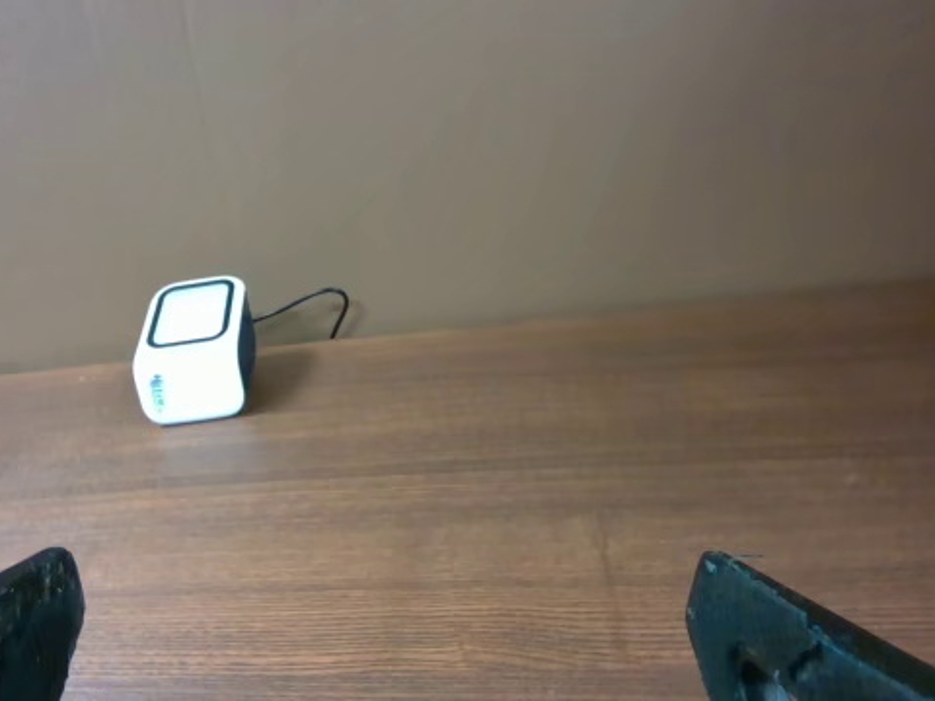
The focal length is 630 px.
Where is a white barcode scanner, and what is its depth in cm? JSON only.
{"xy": [199, 341], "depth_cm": 52.3}
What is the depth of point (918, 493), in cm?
34.2
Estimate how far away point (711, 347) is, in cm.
52.1
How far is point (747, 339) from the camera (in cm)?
52.3
